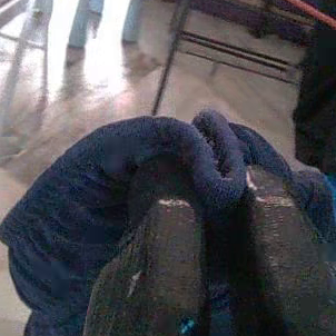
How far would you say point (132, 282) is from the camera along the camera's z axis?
0.062 meters

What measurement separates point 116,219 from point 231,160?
3.9cm

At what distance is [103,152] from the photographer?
0.329ft

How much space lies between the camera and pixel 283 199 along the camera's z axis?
0.072 m

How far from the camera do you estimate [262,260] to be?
6.2 centimetres

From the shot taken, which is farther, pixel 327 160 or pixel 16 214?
pixel 327 160

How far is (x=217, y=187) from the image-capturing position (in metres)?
0.076

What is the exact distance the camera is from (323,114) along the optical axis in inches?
30.66

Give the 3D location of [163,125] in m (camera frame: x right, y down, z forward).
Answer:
(-0.001, -0.009, 0.093)

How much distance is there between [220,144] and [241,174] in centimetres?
1.1

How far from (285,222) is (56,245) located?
0.068m

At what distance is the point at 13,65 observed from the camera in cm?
104.3

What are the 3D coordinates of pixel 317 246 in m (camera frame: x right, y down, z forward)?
(0.022, 0.011, 0.065)

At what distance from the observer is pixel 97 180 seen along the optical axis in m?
0.105

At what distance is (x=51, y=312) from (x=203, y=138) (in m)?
0.074

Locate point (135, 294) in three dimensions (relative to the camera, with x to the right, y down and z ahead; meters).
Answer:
(-0.004, 0.016, 0.060)

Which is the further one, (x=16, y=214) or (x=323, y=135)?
(x=323, y=135)

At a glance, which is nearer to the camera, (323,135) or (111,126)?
(111,126)

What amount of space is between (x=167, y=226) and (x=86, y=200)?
0.046 metres

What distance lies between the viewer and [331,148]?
779 millimetres
